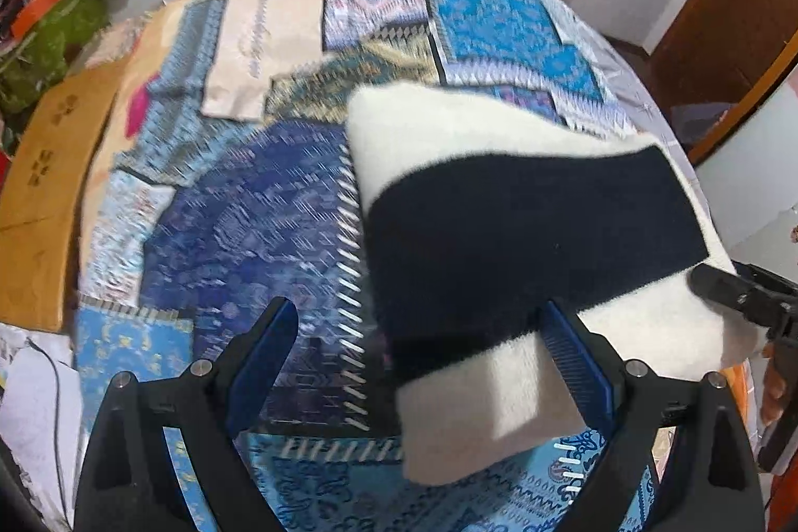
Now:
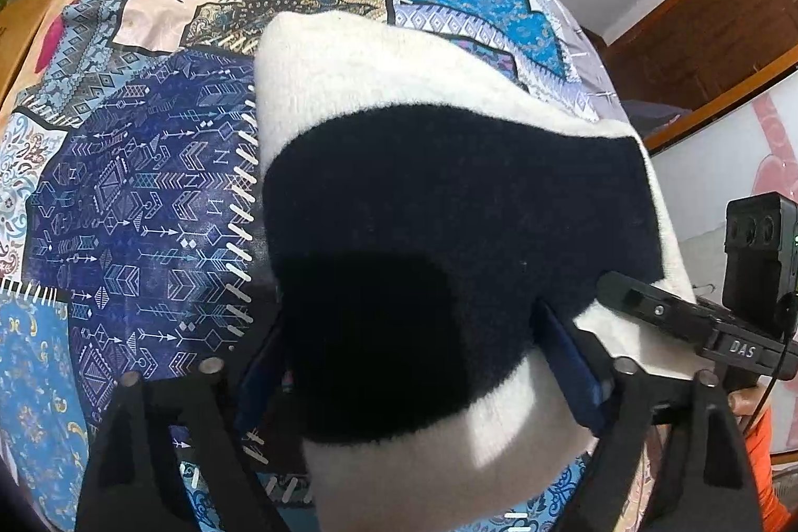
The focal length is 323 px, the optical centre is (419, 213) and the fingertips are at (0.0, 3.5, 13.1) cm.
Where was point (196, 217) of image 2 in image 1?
[313, 247]
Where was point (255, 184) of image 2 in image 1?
[358, 221]
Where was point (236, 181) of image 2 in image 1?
[341, 219]
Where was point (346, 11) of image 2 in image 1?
[406, 78]
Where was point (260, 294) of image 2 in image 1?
[367, 300]
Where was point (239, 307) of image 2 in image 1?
[350, 311]
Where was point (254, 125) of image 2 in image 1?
[351, 177]
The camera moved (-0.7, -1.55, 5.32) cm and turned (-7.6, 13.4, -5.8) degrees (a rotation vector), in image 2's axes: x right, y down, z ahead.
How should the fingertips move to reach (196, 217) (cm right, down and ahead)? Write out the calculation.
Match in image 1: (313, 247)
Lens distortion: significant, but it mostly cancels in the depth
With the camera's turn undone = (313, 247) rotated by (7.6, -13.4, 5.8) degrees = (220, 189)
Disparity in y = 189 − 217 = -28 px
Pixels from centre = 189 − 213 = -24 px
Depth = (focal length × move down − pixels from centre × move ahead) ÷ disparity = (323 × (-1.55) − (-24) × 5.32) ÷ (-28) = (-500.65 − (-127.68)) ÷ (-28) = -372.97 ÷ (-28) = 13.3 cm
Right of the camera ≈ -11.1 cm
Down from the camera ≈ 0.2 cm
From the fingertips = (right, down, depth) − fingertips = (-11.1, 0.2, 13.3) − (0.0, 3.5, 13.1) = (-11.1, -3.3, 0.2) cm
Is that point where the fingertips would close? no
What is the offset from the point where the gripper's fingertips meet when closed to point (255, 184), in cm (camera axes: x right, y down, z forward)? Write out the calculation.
Match in image 1: (358, 221)
Lens distortion: too large to triangulate
Estimated depth ≈ 15.0 cm
Right of the camera ≈ -8.4 cm
Down from the camera ≈ -1.5 cm
From the fingertips = (right, down, depth) − fingertips = (-8.4, -1.5, 15.0) − (0.0, 3.5, 13.1) = (-8.4, -5.0, 1.9) cm
Is that point where the fingertips would close? no
